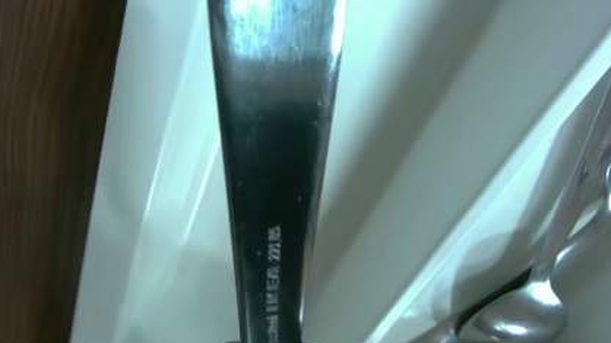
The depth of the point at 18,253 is 10.1 inches.
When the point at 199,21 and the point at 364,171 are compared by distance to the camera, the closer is the point at 199,21.
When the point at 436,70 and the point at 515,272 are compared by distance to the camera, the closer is the point at 436,70.
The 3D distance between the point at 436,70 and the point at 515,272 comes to 4.2 inches.
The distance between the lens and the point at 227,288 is 9.7 inches.
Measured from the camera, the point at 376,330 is 7.7 inches away.
